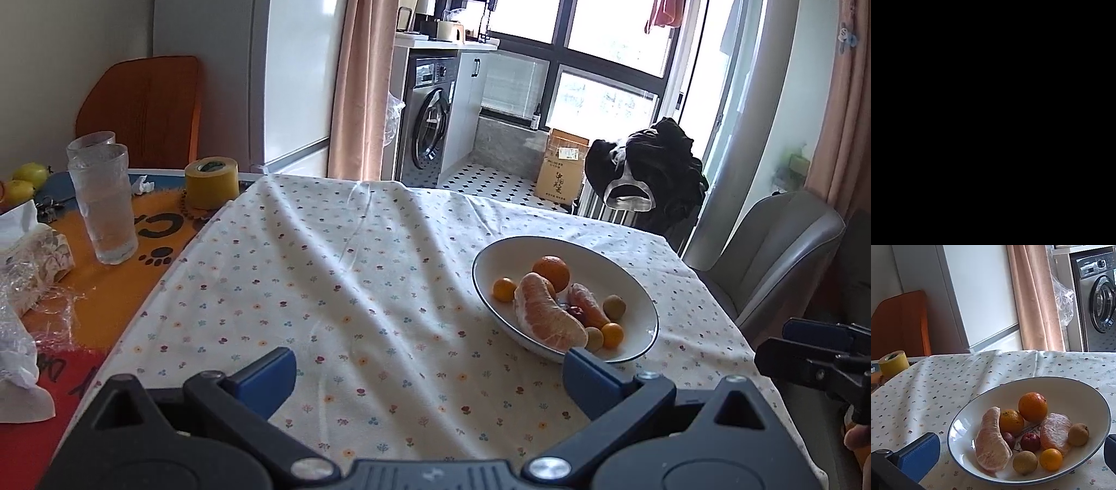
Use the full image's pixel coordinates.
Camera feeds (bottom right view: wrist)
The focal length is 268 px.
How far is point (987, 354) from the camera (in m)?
0.66
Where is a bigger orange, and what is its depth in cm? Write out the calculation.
Location: (1032, 406)
Opposite edges: (1023, 418), (1044, 397)
Size in the image = √((1044 - 1023)² + (418 - 397)²) = 30 px
Physical size ≈ 4.0 cm
Depth = focal length × physical size / size in the image = 268 × 4.0 / 30 = 35.7 cm
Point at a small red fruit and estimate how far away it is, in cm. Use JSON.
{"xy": [1030, 441], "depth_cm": 31.6}
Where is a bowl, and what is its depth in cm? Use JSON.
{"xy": [1098, 400], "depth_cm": 33.9}
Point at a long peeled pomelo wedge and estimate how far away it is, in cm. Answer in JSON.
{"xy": [992, 444], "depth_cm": 30.3}
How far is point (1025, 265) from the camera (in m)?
1.26
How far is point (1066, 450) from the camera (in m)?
0.30
